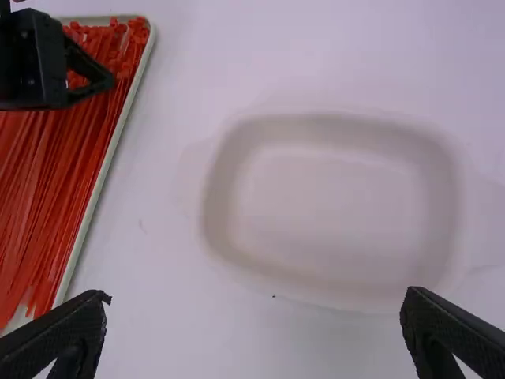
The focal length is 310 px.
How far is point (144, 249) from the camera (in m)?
0.289
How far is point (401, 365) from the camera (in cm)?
21.7
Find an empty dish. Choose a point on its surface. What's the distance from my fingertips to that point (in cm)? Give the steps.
Where the fingertips would meet: pixel (255, 306), depth: about 9.5 cm
Empty dish: pixel (331, 205), depth: about 25.9 cm
Forward = object depth - fingertip depth = 25.9 - 9.5 = 16.4 cm
Right of the fingertips: about 6.5 cm
Down from the fingertips: about -2.4 cm
Straight-line distance = sqrt(forward^2 + right^2 + down^2) = sqrt(16.4^2 + 6.5^2 + (-2.4)^2) = 17.8 cm
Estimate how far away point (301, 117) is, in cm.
25.6
